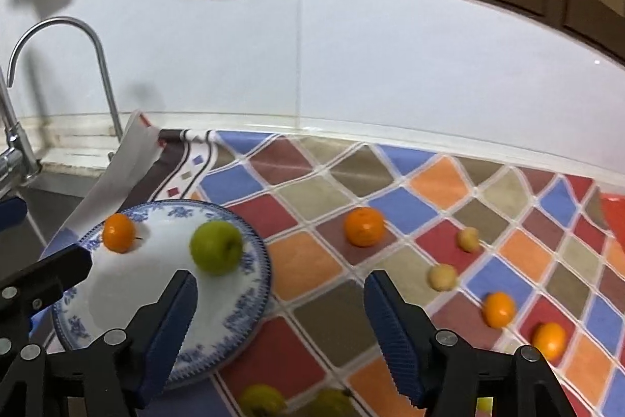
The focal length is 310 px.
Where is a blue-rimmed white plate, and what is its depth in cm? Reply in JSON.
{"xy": [121, 281], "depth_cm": 26.8}
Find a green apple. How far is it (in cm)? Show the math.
Pixel: (215, 247)
Edge pixels: (216, 221), (216, 275)
Apparent span = 275 − 221 = 54 px
Real span ≈ 4.8 cm
Depth = focal length × real span / apparent span = 310 × 4.8 / 54 = 27.6 cm
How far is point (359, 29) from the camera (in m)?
0.331
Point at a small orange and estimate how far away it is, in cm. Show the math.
Pixel: (365, 226)
Edge pixels: (344, 227), (385, 227)
Apparent span = 385 − 344 = 41 px
Real span ≈ 4.1 cm
Depth = focal length × real span / apparent span = 310 × 4.1 / 41 = 31.0 cm
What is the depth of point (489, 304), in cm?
22.2
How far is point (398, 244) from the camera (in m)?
0.312
